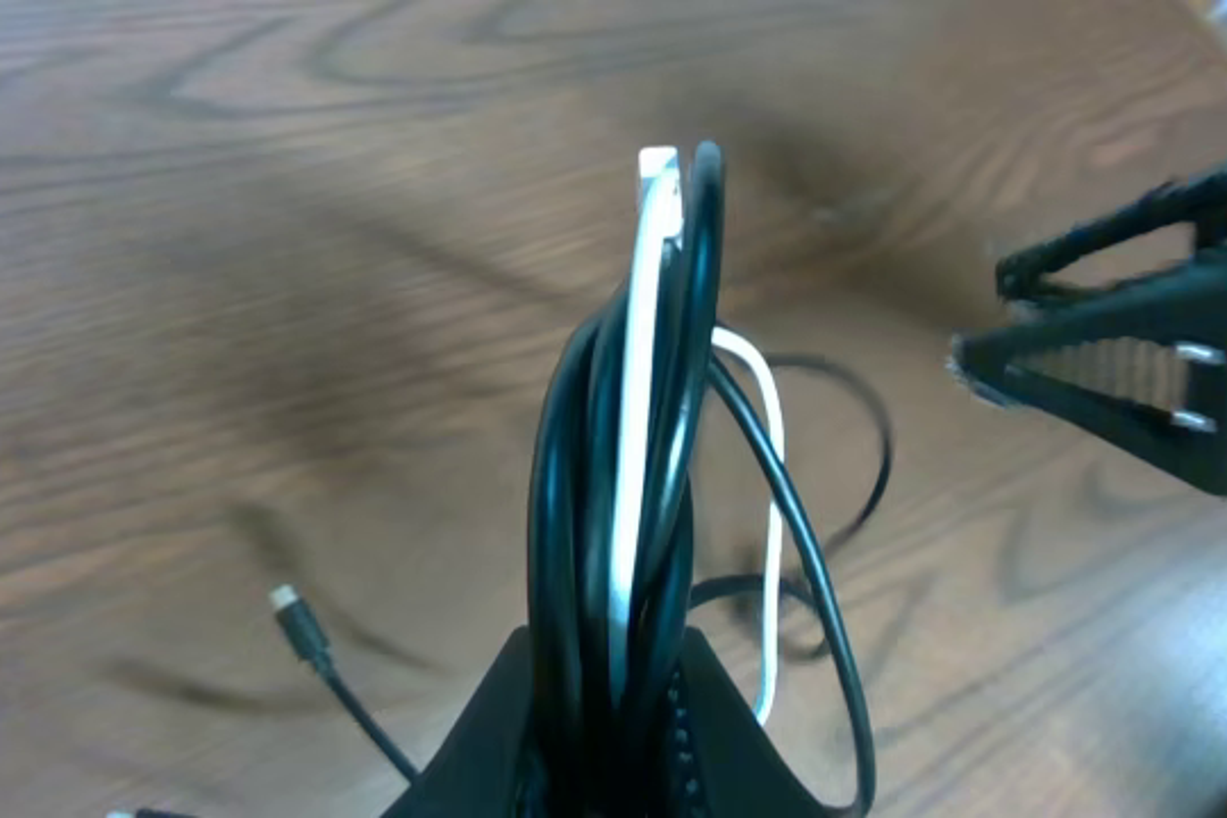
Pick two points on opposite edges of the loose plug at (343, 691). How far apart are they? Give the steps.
Physical size ~ 9.4 cm
Edges: (274, 588), (393, 766)
Apparent size = sqrt((393 - 274)**2 + (766 - 588)**2) = 214 px
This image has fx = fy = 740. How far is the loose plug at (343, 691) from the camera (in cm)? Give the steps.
Depth = focal length * physical size / apparent size = 740 * 9.4 / 214 = 32.5 cm
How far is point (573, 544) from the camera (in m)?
0.082
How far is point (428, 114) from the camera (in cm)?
44.4
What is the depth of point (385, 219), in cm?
41.1
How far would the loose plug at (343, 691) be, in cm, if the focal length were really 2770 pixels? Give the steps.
Depth = focal length * physical size / apparent size = 2770 * 9.4 / 214 = 121.7 cm
